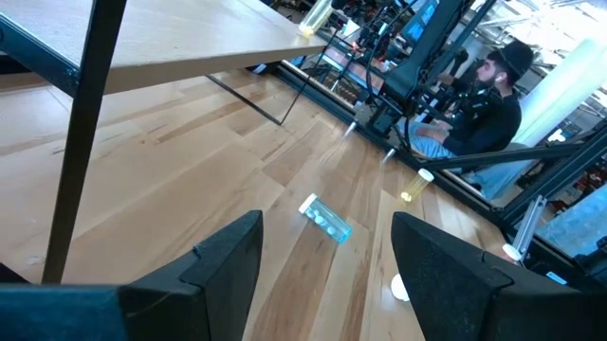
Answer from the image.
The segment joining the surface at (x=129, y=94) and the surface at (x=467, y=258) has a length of 401 millimetres.
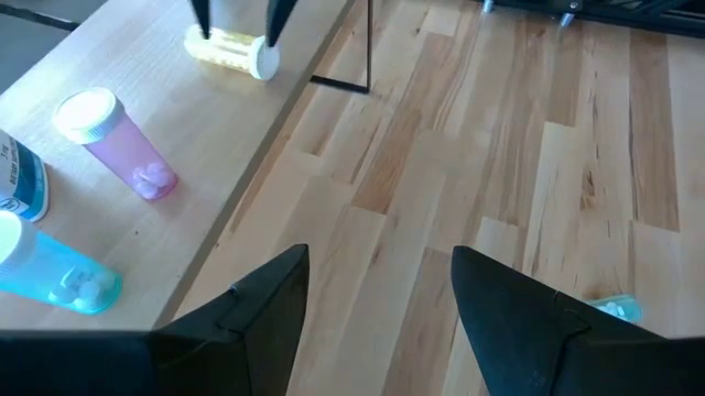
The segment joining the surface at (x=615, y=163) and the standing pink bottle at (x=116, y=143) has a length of 438 millimetres.
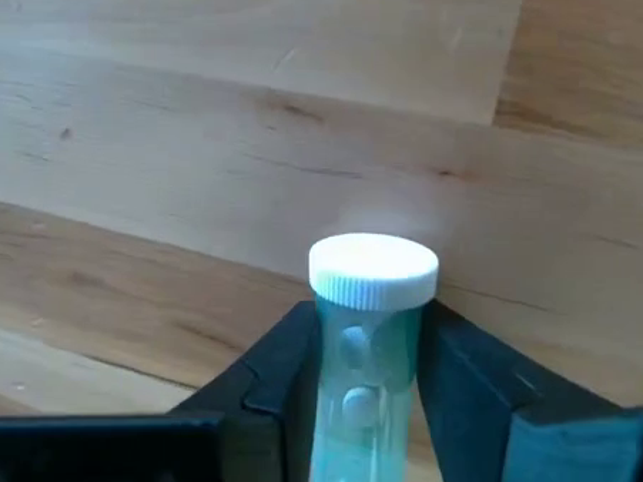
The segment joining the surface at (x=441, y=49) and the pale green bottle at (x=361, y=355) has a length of 64 millimetres.
